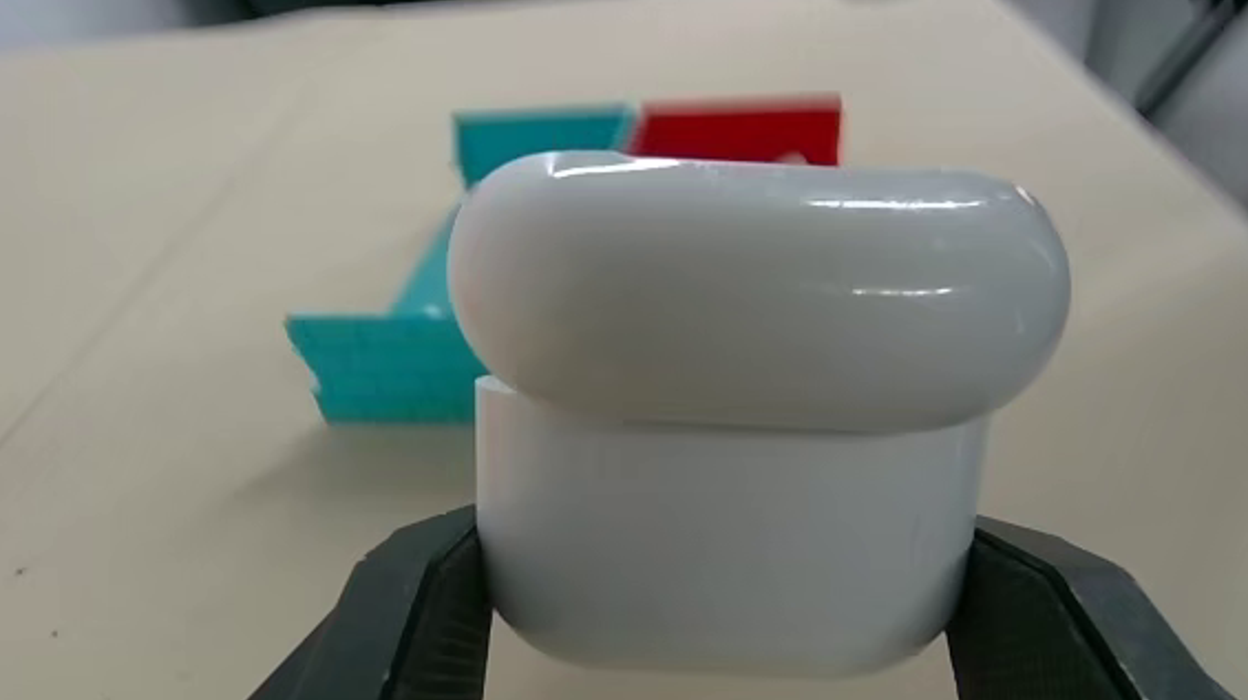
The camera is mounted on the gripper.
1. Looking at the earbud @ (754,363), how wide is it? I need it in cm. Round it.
around 5cm
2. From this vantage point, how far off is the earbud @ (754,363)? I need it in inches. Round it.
around 3in
